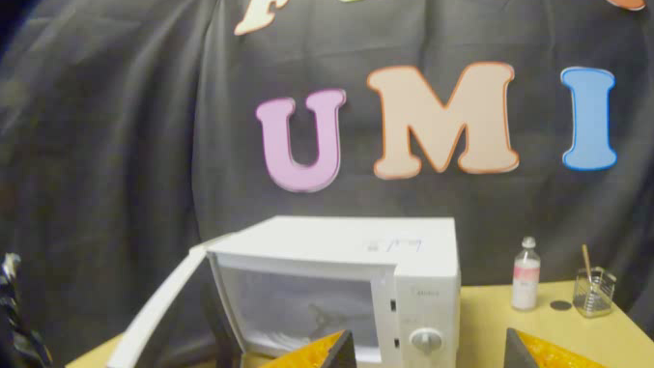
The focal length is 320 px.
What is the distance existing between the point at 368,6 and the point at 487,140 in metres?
0.57

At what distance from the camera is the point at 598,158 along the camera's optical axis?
0.53 metres

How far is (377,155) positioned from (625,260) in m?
0.78

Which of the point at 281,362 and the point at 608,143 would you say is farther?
the point at 608,143

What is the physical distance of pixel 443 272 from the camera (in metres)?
0.33

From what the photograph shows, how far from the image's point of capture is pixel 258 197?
0.98 metres

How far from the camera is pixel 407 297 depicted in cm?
35.0

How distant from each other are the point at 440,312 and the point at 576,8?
911 mm

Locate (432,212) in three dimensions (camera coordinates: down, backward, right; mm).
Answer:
(80, -737, 263)

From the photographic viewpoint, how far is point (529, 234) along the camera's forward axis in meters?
0.63

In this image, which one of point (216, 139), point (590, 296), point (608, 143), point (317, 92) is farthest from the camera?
point (216, 139)

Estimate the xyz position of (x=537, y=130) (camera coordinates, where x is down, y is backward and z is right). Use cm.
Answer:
(-15.8, -59.8, 48.8)

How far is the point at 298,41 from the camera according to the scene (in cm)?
87.9

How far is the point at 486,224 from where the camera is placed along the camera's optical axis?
677 mm

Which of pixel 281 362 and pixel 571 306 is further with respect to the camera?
pixel 571 306

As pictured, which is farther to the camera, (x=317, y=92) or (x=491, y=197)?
(x=317, y=92)

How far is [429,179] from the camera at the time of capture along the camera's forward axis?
0.73m

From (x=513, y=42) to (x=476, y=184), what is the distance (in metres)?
0.44

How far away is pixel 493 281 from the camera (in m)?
0.68

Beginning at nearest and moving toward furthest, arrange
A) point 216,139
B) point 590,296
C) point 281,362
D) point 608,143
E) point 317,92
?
point 281,362, point 590,296, point 608,143, point 317,92, point 216,139

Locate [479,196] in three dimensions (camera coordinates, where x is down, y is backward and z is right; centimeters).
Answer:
(3.2, -67.8, 36.7)

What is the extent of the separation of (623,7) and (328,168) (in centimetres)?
103.4

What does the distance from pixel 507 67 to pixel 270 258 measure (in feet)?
2.32
